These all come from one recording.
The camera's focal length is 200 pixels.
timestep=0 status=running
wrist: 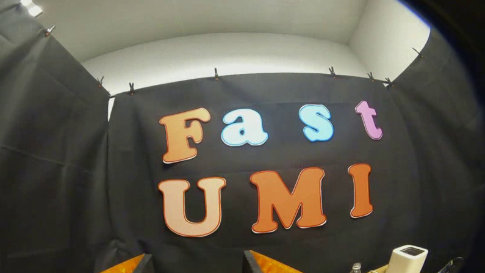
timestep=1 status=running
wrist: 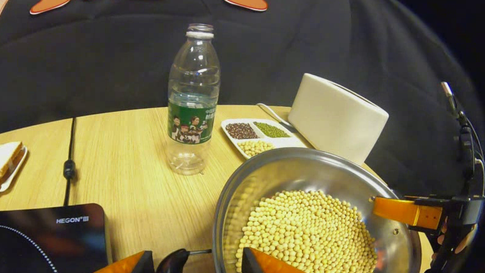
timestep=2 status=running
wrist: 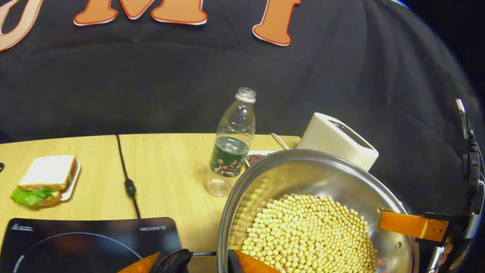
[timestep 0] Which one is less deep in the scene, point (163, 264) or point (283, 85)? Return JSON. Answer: {"answer": "point (163, 264)"}
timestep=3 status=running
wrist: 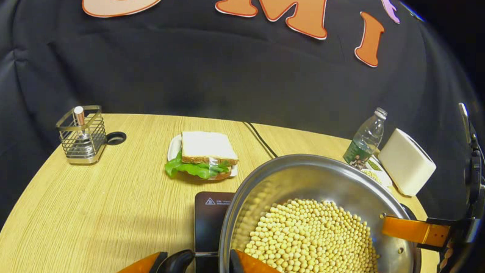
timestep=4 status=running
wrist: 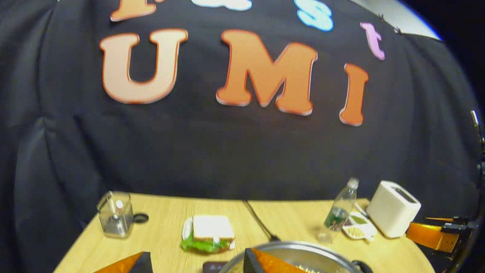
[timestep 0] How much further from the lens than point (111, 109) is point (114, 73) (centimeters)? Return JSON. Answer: {"answer_cm": 91.7}
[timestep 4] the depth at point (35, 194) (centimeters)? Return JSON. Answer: {"answer_cm": 33.8}
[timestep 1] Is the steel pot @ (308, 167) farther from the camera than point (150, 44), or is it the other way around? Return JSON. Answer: {"answer": "point (150, 44)"}
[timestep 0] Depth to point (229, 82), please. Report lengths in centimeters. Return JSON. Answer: {"answer_cm": 113.5}
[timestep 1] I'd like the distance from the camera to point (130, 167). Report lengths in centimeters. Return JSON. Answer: {"answer_cm": 22.5}
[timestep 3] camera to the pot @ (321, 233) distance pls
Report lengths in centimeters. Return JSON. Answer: {"answer_cm": 17.2}
